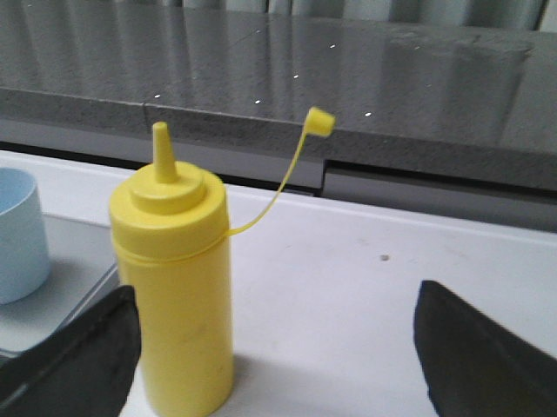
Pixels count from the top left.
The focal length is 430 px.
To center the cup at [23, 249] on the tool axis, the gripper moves 18.3 cm to the left and 7.1 cm down.
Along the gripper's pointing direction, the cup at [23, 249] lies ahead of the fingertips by 17.5 cm.
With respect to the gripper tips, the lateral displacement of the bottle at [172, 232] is 5.4 cm to the left.
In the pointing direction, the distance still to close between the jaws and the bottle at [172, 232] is 9.1 cm.
